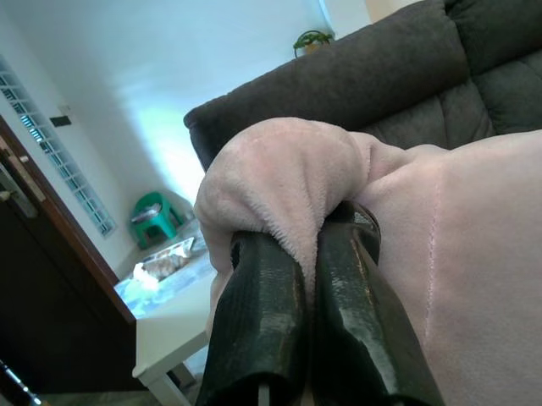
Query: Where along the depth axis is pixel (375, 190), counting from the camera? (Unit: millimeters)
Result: The camera is separated from pixel (375, 190) by 106 mm.
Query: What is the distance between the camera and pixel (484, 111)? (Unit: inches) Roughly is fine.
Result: The camera sees pixel (484, 111) at a depth of 33 in.
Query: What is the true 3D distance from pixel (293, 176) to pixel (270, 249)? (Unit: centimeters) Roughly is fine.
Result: A straight line from pixel (293, 176) to pixel (270, 249) would be 2 cm long.
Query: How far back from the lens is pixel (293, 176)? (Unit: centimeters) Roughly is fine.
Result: In camera coordinates, pixel (293, 176) has a depth of 8 cm.
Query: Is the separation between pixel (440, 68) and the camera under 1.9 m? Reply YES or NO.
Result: YES
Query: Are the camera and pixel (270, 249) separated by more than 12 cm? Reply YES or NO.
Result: NO
